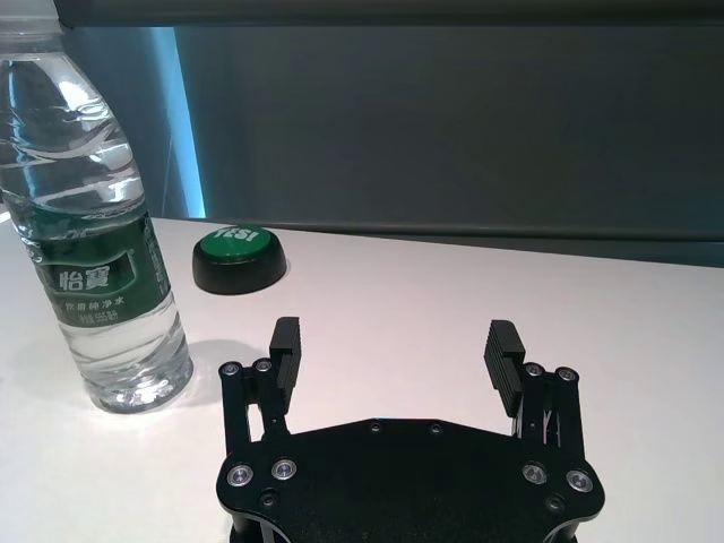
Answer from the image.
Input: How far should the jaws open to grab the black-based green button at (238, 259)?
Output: 0.082 meters.
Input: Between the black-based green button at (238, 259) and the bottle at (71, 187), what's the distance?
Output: 0.180 meters.
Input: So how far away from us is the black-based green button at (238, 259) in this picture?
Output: 0.385 meters.
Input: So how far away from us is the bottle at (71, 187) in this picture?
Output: 0.210 meters.
